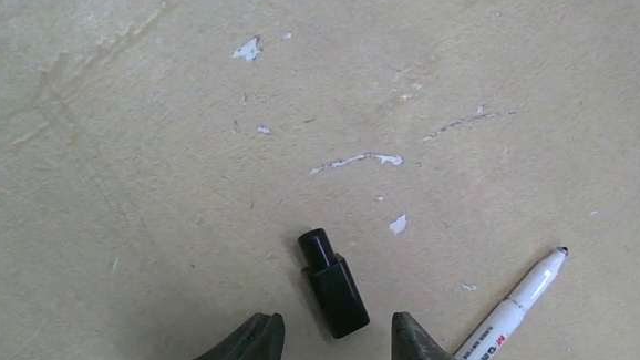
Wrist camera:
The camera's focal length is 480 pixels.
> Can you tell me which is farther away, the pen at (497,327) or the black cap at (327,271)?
The pen
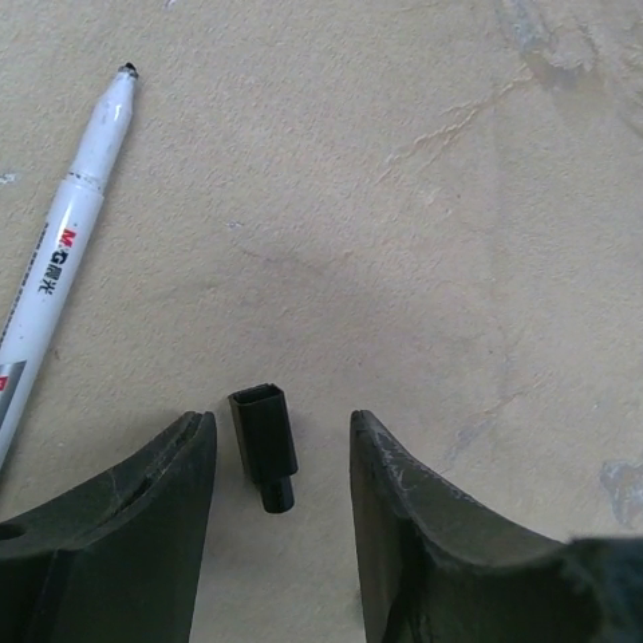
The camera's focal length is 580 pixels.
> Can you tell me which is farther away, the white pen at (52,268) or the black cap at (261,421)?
The black cap
